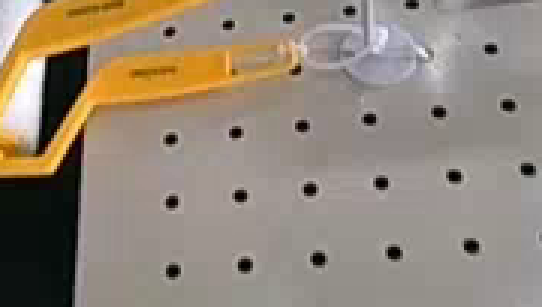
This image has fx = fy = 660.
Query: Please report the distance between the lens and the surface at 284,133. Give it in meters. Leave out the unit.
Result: 0.287
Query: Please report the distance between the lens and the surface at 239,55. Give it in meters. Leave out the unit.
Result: 0.294
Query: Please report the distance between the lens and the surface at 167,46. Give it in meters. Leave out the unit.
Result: 0.308
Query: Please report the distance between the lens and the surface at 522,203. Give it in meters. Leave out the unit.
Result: 0.270
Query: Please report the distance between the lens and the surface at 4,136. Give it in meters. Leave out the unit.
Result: 0.270
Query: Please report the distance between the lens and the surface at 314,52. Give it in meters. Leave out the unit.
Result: 0.303
